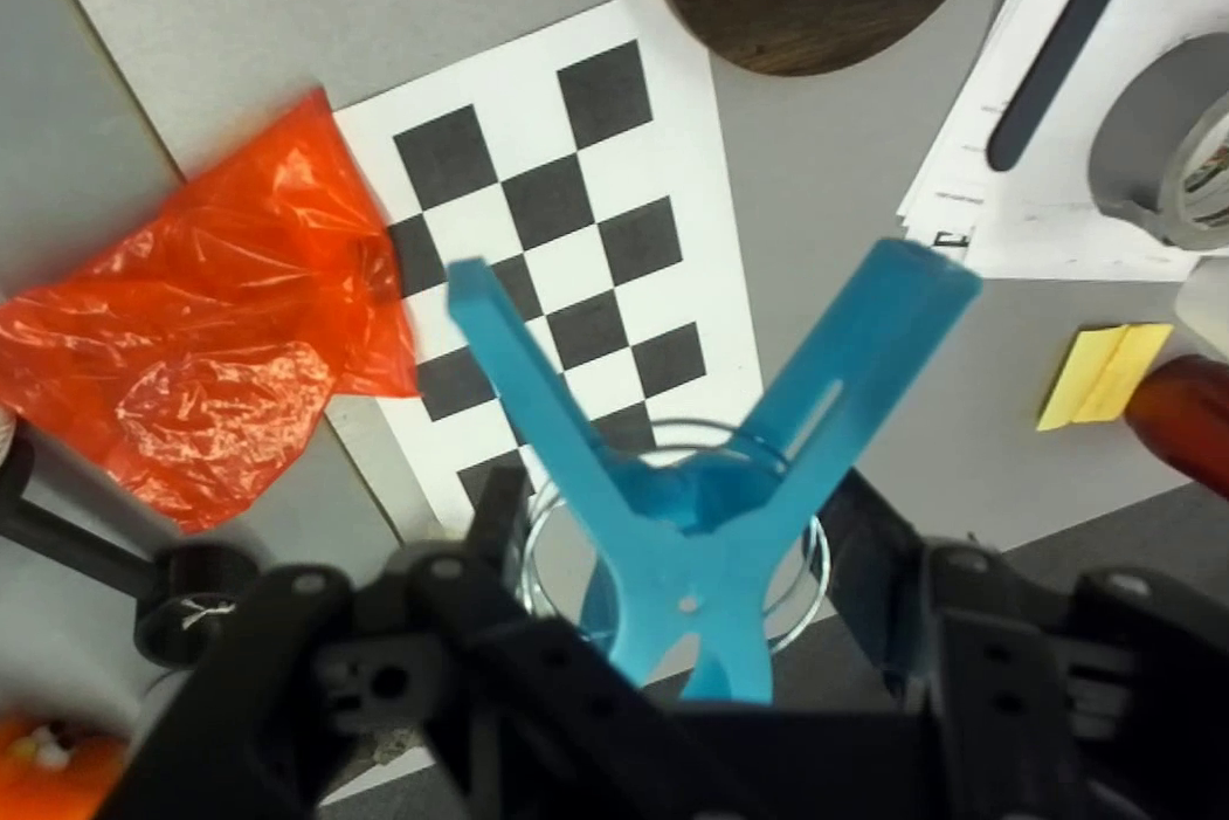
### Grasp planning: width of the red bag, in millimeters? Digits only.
183

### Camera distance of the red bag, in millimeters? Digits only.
405

